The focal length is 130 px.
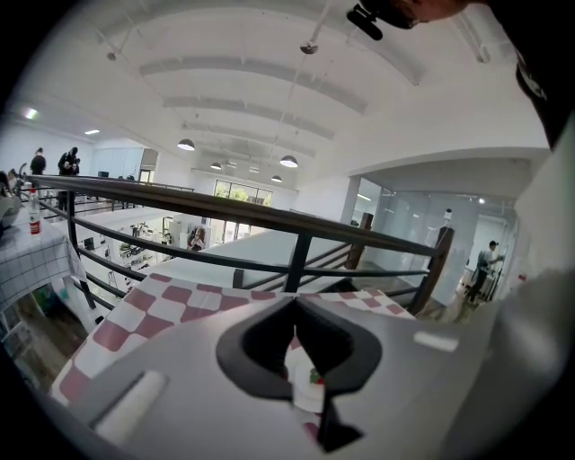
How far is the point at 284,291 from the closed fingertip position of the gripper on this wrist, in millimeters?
497

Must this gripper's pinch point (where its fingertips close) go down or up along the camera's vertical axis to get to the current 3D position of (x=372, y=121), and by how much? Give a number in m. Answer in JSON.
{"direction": "up", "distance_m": 2.221}

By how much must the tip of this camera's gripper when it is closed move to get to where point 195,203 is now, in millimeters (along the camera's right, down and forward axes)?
(-320, -142, 284)

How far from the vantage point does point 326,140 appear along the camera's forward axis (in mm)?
3627

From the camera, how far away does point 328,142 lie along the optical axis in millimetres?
3694

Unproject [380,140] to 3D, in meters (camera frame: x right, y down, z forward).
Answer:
(1.622, -1.598, 1.881)

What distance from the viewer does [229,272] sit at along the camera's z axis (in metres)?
1.815

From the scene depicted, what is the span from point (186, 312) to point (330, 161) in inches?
169.23

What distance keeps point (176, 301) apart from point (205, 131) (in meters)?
5.656

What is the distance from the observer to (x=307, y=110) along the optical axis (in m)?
2.708

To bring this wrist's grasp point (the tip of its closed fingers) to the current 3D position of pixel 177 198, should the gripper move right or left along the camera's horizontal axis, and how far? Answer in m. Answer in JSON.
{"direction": "left", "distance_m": 0.385}

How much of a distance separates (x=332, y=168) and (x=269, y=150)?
8.765 ft

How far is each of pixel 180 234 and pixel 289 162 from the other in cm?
538.3

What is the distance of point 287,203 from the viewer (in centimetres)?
580.5

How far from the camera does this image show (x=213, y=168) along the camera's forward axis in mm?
5133

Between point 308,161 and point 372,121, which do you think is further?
point 308,161

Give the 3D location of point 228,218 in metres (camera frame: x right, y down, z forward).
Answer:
(-0.209, -0.040, 0.444)

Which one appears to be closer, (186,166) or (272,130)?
(272,130)

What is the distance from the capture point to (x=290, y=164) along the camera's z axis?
3473 mm

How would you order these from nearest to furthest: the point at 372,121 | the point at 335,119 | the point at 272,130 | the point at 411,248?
1. the point at 411,248
2. the point at 372,121
3. the point at 335,119
4. the point at 272,130

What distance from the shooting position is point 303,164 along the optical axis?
5.233 metres

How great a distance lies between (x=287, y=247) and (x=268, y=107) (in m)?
3.556

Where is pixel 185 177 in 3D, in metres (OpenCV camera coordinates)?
(-4.431, -2.261, 4.750)

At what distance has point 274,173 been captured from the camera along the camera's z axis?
18.555 feet

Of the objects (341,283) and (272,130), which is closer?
(341,283)

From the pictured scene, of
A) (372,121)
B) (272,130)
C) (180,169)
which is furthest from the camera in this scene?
(180,169)

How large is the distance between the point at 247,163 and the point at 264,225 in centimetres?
588.7
